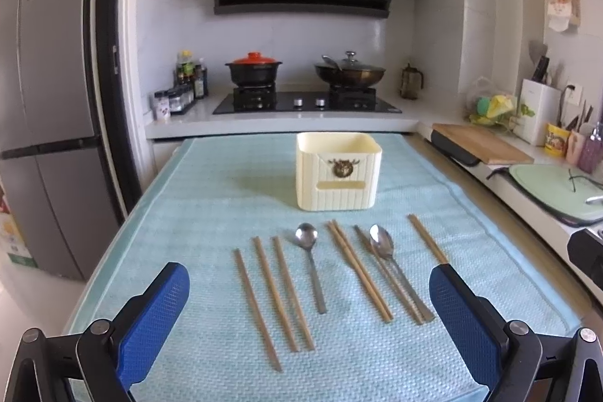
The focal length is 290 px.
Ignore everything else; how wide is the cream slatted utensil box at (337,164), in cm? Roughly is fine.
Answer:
16 centimetres
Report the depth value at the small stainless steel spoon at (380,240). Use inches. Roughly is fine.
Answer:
18 inches
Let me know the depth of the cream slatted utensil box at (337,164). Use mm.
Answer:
526 millimetres
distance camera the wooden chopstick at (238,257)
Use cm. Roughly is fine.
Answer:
45 centimetres
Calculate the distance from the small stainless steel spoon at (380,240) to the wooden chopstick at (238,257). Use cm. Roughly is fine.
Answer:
24 centimetres
